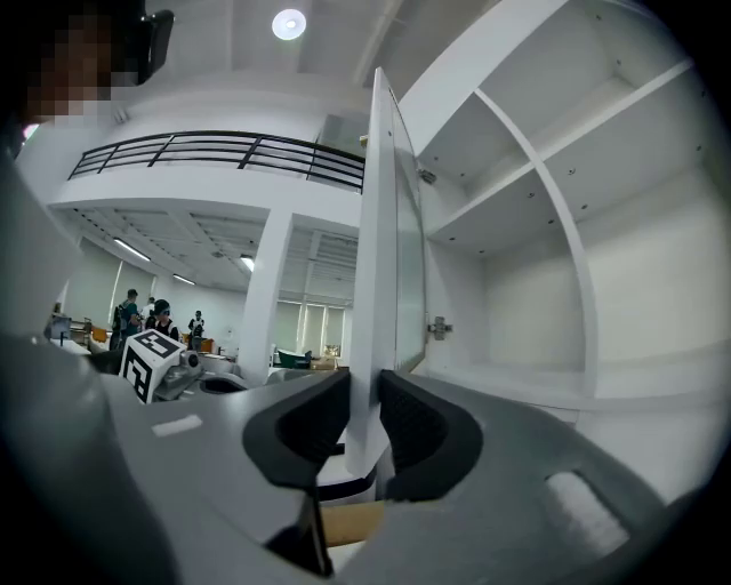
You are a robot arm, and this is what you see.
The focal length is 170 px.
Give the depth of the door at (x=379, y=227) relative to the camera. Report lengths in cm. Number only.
11.8
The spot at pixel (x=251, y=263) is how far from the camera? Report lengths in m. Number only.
2.537
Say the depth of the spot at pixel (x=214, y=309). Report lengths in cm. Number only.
419.1
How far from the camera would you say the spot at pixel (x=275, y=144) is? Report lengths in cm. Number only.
171.0
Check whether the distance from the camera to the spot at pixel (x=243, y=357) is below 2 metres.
Yes.
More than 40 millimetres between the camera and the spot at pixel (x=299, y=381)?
Yes.
